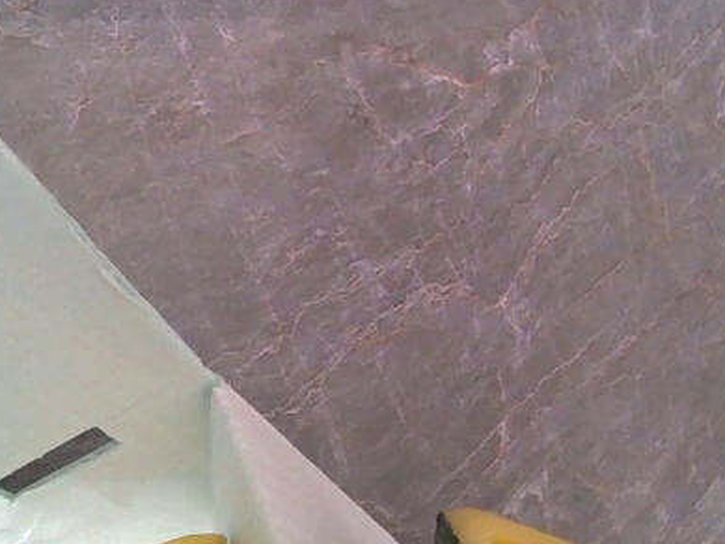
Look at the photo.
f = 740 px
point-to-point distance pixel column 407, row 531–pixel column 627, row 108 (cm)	17
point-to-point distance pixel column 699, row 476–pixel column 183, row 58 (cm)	29
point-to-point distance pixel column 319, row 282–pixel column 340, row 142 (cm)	4
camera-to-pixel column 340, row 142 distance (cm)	21
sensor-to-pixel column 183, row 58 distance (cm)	18
